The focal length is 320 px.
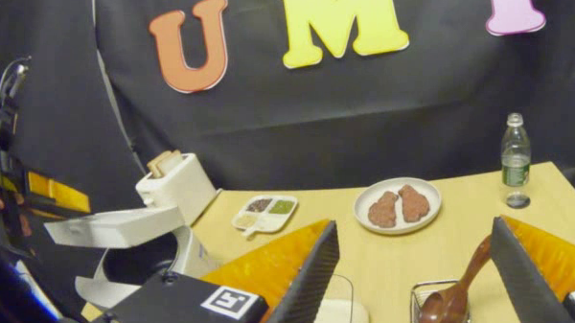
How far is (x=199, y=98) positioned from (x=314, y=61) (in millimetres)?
399

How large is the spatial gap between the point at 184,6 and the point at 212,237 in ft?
2.491

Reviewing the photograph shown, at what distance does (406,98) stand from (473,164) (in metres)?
0.297

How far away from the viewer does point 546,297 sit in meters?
0.062

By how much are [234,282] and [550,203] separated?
25.64 inches

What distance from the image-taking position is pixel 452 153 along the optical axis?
2.505 feet

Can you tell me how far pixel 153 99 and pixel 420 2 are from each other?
911 mm

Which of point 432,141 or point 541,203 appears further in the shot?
point 432,141

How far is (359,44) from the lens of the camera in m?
0.740

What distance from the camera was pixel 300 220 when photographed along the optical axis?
74.9 cm

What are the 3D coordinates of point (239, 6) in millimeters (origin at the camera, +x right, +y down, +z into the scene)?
(-179, -486, 795)

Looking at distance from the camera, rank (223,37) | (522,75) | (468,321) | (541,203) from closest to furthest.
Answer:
1. (468,321)
2. (541,203)
3. (522,75)
4. (223,37)

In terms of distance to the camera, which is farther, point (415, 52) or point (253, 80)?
point (253, 80)

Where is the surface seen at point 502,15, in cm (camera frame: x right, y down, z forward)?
(52.3, -41.7, 55.2)

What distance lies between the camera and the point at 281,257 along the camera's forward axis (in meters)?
0.127

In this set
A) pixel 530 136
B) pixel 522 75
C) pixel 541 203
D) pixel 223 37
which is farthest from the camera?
pixel 223 37

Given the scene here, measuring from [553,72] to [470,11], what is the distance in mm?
315

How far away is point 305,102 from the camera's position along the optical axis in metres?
0.851

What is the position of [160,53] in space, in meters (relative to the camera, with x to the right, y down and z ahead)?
(-0.459, -0.361, 0.916)

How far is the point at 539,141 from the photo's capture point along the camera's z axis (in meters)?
0.667

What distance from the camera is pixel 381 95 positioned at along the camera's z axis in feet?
2.513

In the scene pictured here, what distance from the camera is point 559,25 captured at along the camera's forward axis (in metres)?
0.497

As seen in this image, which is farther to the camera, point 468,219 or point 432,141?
point 432,141
